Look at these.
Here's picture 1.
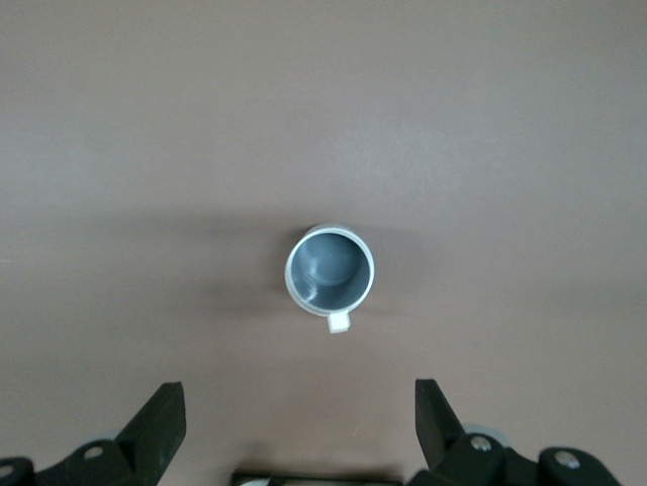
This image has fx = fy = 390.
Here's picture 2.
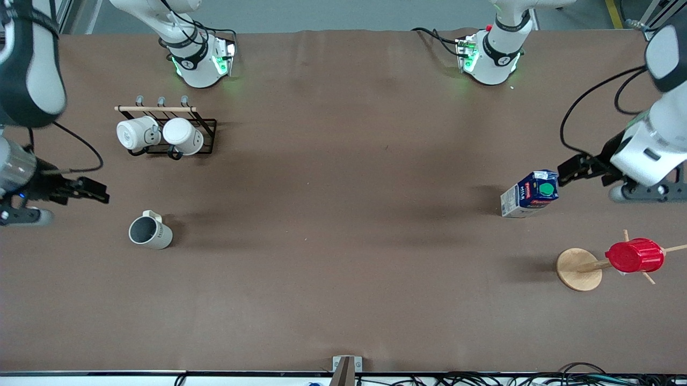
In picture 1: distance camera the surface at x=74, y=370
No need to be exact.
0.49 m or so.
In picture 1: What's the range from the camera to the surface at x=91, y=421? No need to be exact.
It's 0.50 m away.
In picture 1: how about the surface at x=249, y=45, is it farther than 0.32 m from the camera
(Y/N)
Y
